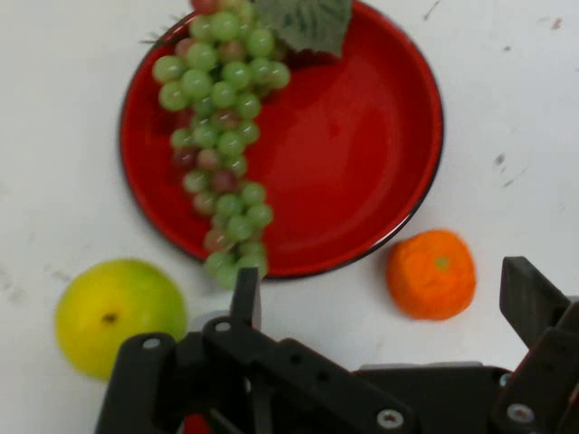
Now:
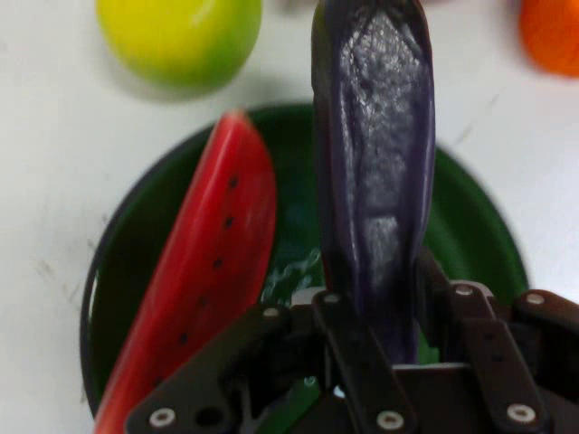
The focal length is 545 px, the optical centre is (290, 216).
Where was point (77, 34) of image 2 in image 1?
[36, 333]
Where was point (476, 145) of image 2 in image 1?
hidden
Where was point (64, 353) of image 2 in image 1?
out of view
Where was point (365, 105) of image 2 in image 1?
out of view
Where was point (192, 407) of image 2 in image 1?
on the gripper
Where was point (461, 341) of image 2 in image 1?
on the gripper
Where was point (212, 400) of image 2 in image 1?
on the gripper
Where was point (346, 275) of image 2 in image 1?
out of view
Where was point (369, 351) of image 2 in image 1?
on the gripper
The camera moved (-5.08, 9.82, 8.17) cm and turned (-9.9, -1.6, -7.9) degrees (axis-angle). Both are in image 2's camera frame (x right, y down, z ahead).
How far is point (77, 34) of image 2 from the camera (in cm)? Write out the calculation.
In image 1: (36, 333)
Lens distortion: small
Without the rotation = (36, 333) rotated by (9.9, 1.6, 7.9) degrees = (51, 203)
Disparity in y = 203 - 34 = 169 px
Pixels from centre = 203 - 216 = -13 px
Depth = (focal length * move down - pixels from centre * move ahead) / disparity = (545 * 9.82 - (-13) * 8.17) / 169 = (5351.9 - (-106.21)) / 169 = 5458.11 / 169 = 32.3 cm
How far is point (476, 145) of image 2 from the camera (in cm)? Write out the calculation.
In image 1: hidden, so can't triangulate
Estimated depth ≈ 30.1 cm
